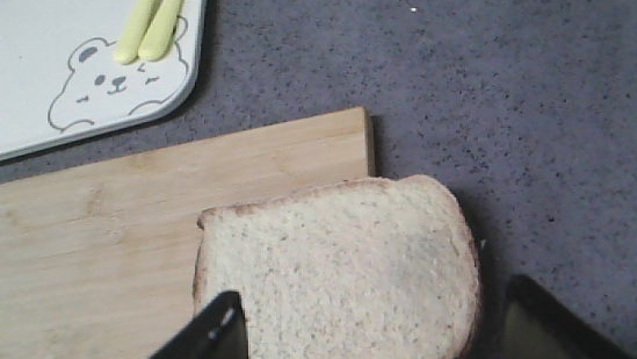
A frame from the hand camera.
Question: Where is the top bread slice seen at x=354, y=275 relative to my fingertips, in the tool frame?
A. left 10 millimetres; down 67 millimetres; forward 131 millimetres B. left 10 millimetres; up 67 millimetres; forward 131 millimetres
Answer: A

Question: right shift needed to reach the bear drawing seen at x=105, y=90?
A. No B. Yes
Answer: A

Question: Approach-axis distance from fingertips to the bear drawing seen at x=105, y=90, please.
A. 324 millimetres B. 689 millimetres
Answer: A

